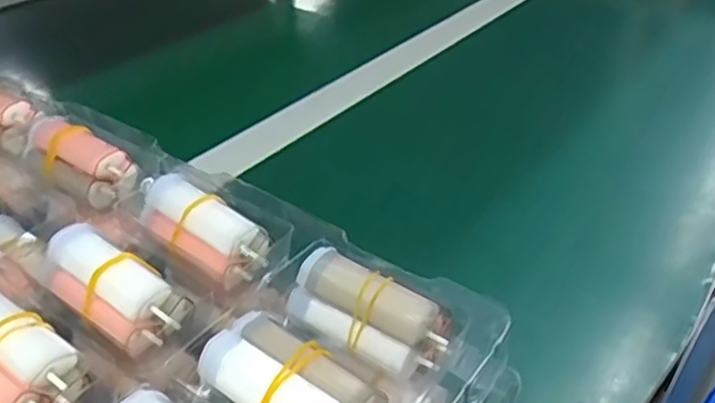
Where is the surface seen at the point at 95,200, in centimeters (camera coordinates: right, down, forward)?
(-13.8, -0.1, 35.2)

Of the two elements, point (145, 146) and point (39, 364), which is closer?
point (39, 364)

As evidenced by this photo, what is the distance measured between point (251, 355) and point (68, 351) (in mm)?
71

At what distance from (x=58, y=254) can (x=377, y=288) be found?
0.462 feet

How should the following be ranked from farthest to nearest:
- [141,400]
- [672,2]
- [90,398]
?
[672,2] > [90,398] > [141,400]

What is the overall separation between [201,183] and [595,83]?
660 millimetres

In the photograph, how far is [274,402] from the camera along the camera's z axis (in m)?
0.236

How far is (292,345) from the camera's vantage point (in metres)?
0.255

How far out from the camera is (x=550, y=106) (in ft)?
2.872

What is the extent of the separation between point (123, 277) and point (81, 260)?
0.023 m

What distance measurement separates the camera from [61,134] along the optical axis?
36.3cm

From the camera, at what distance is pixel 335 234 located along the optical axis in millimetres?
320

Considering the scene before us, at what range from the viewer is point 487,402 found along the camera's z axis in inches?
11.23

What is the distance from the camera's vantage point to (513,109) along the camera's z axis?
2.916ft

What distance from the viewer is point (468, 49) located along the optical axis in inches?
32.31

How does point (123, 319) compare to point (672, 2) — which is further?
point (672, 2)

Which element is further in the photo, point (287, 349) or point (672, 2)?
point (672, 2)

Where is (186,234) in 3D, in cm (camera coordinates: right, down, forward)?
(-8.2, 1.6, 32.0)

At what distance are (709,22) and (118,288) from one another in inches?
31.74

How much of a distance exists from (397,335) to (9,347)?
0.146 m

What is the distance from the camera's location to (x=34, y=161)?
369 millimetres

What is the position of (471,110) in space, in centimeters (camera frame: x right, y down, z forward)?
(15.5, -12.3, 90.3)

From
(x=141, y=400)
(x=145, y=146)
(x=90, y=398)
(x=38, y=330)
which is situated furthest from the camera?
(x=145, y=146)
